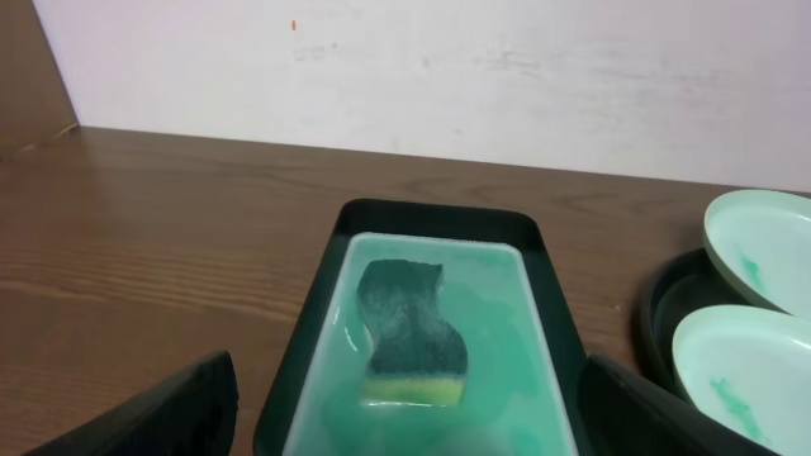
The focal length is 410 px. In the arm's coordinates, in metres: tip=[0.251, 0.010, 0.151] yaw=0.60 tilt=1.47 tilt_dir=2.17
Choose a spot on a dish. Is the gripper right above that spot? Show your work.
Dish: pixel (754, 361)
Spot straight below the gripper: below the image
Error right in the image ~ 0.274 m
Error up in the image ~ 0.146 m
Image right, in the arm's axes = (cos(yaw), sin(yaw)) = (cos(0.60), sin(0.60)) = (0.825, 0.565)
Image up, in the arm's axes = (-sin(yaw), cos(yaw)) = (-0.565, 0.825)
Move = error right * image right + error up * image up = 0.274 * (0.825, 0.565) + 0.146 * (-0.565, 0.825) = (0.144, 0.275) m
New position = tip + move = (0.251, 0.010) + (0.144, 0.275) = (0.395, 0.285) m
Distance to move = sqrt(0.144**2 + 0.275**2) = 0.310 m
Lined up (within 0.02 m)? 0.310 >= 0.02, so no
